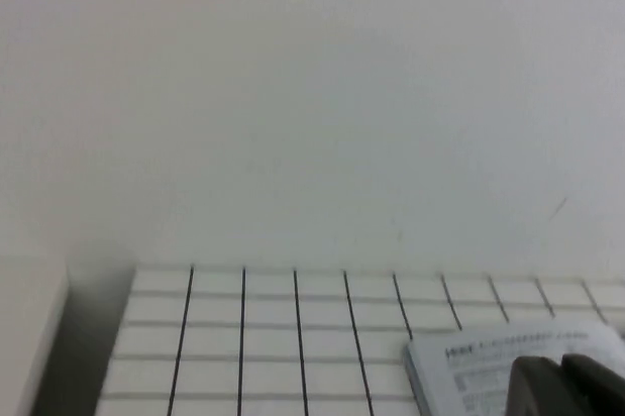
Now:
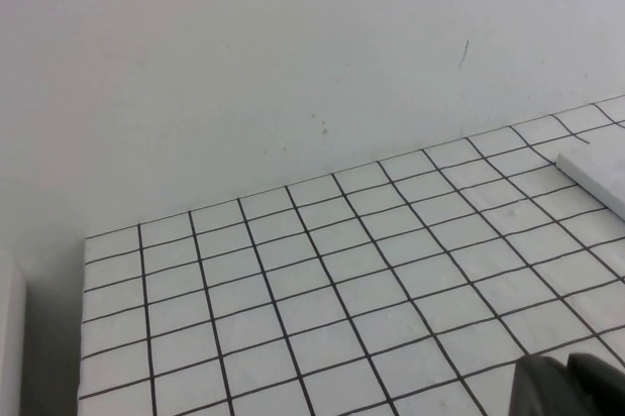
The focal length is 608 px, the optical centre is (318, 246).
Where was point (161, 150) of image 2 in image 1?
[238, 208]
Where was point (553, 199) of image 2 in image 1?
hidden
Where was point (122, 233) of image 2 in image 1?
[174, 272]
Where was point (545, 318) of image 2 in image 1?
out of view
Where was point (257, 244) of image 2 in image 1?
[303, 329]
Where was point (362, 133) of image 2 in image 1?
[435, 246]
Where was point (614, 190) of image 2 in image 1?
out of view
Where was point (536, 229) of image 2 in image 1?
hidden
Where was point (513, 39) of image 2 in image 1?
[612, 203]
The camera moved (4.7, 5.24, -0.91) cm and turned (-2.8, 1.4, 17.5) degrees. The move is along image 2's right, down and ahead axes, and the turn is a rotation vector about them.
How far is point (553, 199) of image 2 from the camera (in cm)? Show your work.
In image 1: hidden, so can't triangulate
Depth by eye ≈ 54.8 cm
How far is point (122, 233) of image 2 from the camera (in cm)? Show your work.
In image 1: (174, 272)
Lens distortion: small
Without the rotation = (174, 272) rotated by (2.8, -1.4, -17.5) degrees = (169, 287)
Parallax in y = 287 − 233 = 54 px
Pixels from centre = 287 − 246 = 41 px
Depth = (focal length × move down − pixels from centre × move ahead) / parallax = (608 × 5.24 − 41 × (-0.91)) / 54 = (3185.92 − (-37.31)) / 54 = 3223.23 / 54 = 59.7 cm
